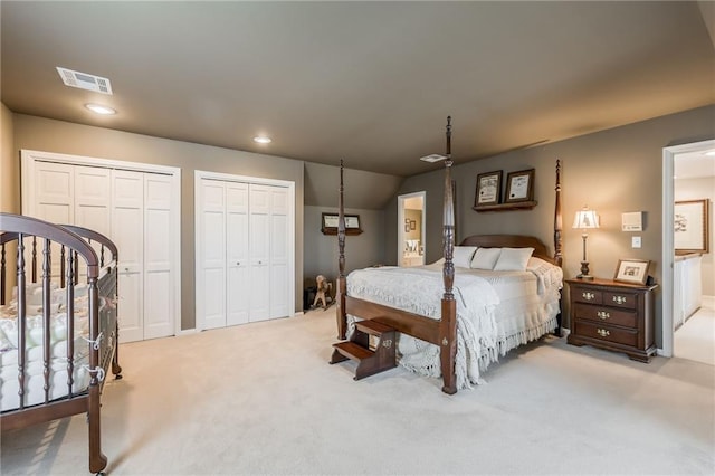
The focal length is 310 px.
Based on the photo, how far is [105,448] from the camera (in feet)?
6.10

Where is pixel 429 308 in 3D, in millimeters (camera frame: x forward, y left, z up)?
(2785, -642, -632)

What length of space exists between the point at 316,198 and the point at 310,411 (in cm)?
422

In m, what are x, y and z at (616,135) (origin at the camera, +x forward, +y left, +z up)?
(3.56, -2.95, 1.16)

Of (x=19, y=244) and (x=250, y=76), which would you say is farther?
(x=250, y=76)

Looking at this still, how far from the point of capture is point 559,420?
2113 mm

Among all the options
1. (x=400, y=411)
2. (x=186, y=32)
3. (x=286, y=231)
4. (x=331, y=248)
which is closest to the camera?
(x=186, y=32)

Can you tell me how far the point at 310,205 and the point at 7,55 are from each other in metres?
4.23

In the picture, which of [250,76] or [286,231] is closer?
[250,76]

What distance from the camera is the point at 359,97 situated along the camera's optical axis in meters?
2.74

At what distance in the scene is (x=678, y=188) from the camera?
5.92 meters

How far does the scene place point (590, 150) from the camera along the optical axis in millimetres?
3766

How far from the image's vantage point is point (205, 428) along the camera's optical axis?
6.73 ft

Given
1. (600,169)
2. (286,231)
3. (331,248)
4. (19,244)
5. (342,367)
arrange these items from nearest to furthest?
(19,244)
(342,367)
(600,169)
(286,231)
(331,248)

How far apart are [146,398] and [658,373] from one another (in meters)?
4.38

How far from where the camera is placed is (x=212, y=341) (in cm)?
376

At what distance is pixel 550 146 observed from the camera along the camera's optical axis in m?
4.12

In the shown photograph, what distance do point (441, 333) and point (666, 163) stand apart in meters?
3.00

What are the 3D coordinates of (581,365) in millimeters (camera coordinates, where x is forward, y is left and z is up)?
(3012, -2156, -1231)

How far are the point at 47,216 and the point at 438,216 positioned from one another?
5.29 m

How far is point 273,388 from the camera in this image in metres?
2.58

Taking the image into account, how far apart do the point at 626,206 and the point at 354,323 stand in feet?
10.9

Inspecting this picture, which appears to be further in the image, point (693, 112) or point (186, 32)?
point (693, 112)
